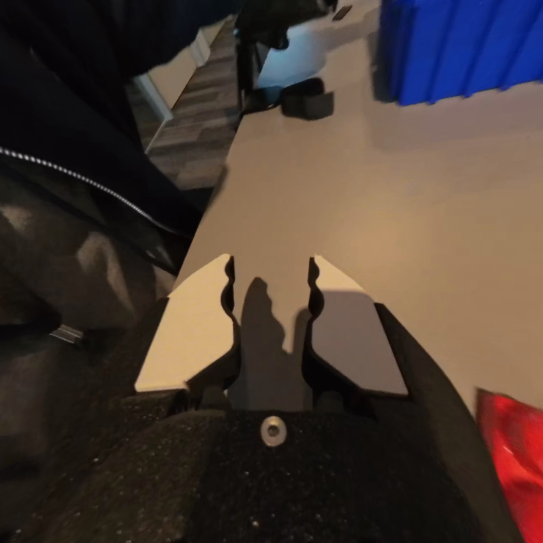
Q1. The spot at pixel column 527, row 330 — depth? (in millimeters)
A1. 142

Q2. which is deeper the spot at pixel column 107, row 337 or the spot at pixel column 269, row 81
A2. spot at pixel column 269, row 81

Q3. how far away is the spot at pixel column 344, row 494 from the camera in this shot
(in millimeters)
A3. 42

